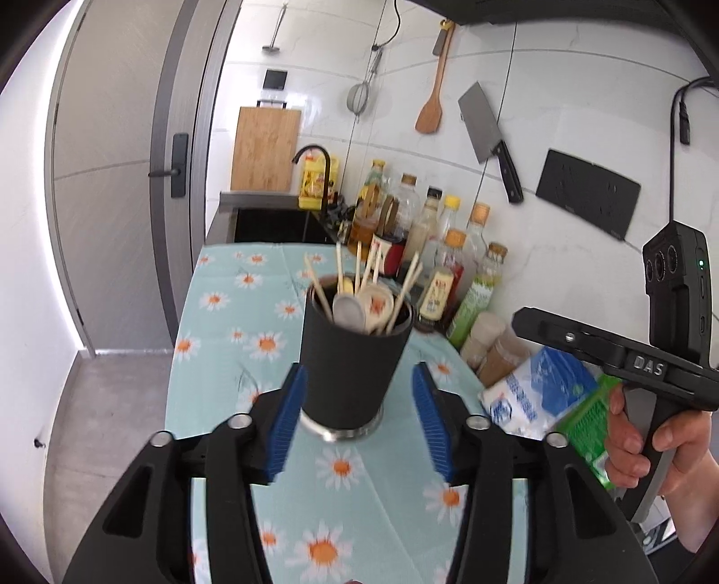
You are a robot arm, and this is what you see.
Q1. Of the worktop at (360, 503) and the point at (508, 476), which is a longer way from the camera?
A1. The worktop at (360, 503).

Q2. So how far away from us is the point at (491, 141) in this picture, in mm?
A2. 422 millimeters.

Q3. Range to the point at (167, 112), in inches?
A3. 27.8 inches.

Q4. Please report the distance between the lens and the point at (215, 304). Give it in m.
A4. 0.460 meters.

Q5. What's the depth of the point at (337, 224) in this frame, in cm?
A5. 93.9 centimeters.

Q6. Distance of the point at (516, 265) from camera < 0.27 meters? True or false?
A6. False.

